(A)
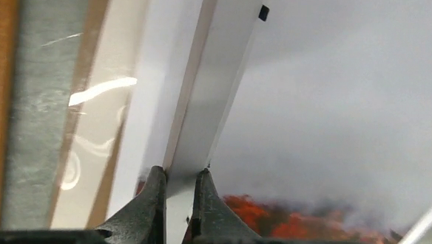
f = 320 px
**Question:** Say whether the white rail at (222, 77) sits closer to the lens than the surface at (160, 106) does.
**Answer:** yes

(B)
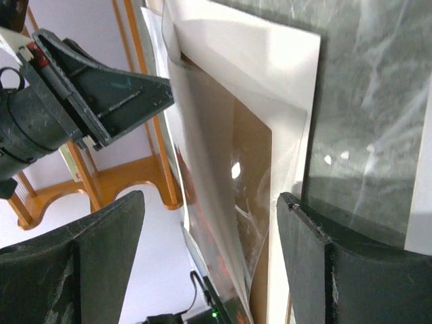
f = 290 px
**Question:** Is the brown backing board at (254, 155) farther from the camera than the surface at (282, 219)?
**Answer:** yes

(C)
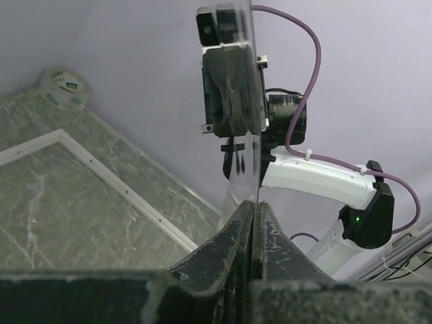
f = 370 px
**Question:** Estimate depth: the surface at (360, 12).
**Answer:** about 74.9 cm

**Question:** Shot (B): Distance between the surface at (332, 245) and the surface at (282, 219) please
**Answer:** about 5.7 cm

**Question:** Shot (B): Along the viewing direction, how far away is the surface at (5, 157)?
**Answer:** about 25.6 cm

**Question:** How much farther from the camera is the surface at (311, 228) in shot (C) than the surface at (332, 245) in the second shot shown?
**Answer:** 94.4 cm

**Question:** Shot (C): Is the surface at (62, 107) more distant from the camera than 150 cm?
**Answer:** no

